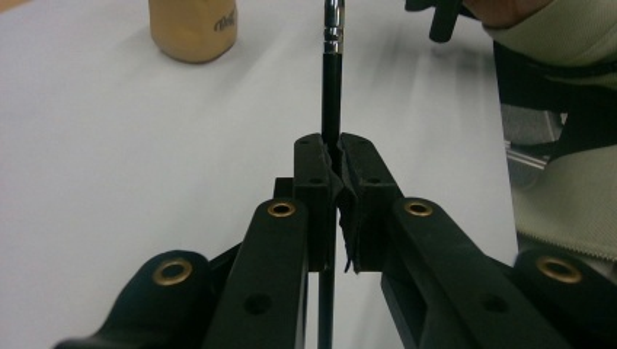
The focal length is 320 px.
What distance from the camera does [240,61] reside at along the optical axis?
1.032ft

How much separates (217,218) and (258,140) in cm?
7.6

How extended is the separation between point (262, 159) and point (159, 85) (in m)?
0.125

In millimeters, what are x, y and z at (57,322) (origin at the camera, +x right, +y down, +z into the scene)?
(-123, 72, 153)

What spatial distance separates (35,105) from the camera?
24.4 centimetres

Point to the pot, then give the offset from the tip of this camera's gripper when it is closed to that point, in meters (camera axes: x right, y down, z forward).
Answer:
[194, 28], offset (-0.110, -0.130, 0.163)

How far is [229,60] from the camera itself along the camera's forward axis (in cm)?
31.3

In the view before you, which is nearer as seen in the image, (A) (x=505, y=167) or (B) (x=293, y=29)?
(A) (x=505, y=167)

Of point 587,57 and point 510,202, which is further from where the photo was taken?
point 587,57

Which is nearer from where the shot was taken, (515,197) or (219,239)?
(219,239)

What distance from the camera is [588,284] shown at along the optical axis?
2.21 inches

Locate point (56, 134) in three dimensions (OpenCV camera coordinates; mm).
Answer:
(-184, -29, 227)

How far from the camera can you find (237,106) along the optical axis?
0.888ft

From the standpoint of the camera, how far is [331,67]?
0.094 m

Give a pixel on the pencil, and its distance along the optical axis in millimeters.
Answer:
(331, 80), 95 millimeters

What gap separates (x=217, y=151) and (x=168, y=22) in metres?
0.132

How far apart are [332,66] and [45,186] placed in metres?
0.207

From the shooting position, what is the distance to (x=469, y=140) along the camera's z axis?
0.278m

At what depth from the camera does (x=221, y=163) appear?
0.229 metres
